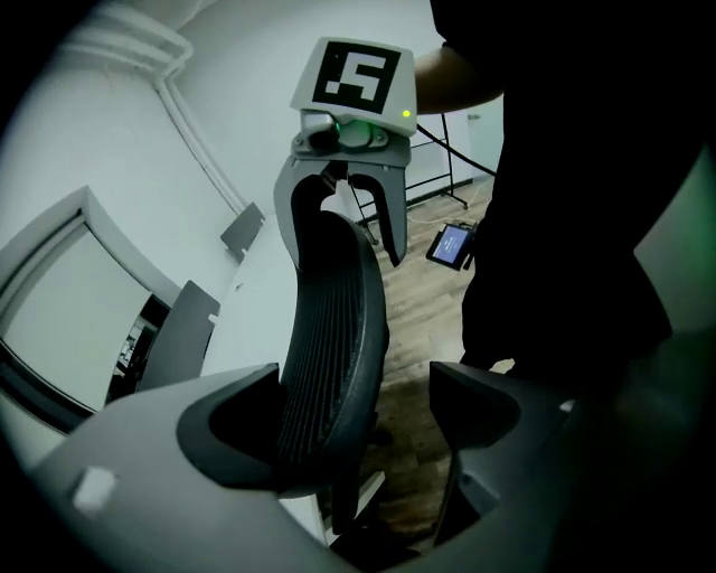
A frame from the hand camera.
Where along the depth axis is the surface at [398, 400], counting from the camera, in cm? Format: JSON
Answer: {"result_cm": 92.6}
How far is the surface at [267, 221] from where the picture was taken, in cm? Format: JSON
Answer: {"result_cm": 162.0}
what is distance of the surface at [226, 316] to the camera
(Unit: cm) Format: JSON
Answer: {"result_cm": 77.4}
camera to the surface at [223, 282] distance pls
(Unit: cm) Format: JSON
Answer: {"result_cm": 99.3}
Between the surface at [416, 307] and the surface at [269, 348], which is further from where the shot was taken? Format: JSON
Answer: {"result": "surface at [416, 307]"}
